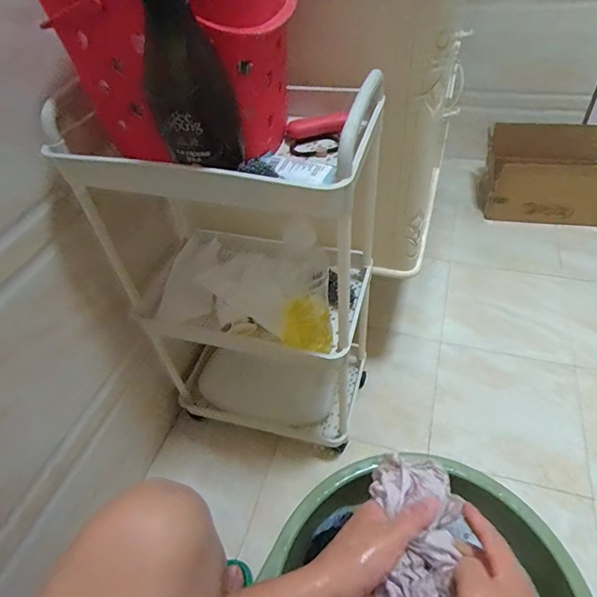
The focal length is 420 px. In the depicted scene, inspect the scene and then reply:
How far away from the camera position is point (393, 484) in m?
0.377

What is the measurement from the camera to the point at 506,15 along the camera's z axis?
1176 millimetres

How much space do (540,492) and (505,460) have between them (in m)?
0.076

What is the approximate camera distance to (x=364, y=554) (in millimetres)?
333

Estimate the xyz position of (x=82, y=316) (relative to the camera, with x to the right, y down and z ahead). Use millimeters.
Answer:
(-312, 26, 628)

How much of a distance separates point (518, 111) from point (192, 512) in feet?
4.689

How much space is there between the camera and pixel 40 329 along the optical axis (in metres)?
0.582

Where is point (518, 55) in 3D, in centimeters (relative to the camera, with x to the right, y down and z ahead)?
(64.2, -70.5, 121.8)

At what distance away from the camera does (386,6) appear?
0.479 m

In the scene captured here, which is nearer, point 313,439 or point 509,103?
point 313,439

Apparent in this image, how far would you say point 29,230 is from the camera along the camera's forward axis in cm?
52.8

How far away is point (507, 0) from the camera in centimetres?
115.7

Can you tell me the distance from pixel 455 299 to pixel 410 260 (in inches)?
15.64

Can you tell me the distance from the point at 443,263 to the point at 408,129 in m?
0.634

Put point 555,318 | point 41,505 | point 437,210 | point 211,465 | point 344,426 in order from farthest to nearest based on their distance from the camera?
1. point 437,210
2. point 555,318
3. point 211,465
4. point 344,426
5. point 41,505

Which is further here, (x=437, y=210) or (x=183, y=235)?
(x=437, y=210)

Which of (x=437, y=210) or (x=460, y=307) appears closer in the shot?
(x=460, y=307)

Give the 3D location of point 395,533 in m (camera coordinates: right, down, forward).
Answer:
(0.081, 0.194, 0.344)

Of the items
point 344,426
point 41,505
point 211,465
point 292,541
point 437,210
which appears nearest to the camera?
point 292,541

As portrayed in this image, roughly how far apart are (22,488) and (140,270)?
1.126ft

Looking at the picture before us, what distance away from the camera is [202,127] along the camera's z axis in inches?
16.08

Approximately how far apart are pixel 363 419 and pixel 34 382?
0.578 metres

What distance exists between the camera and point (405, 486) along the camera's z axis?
1.242ft
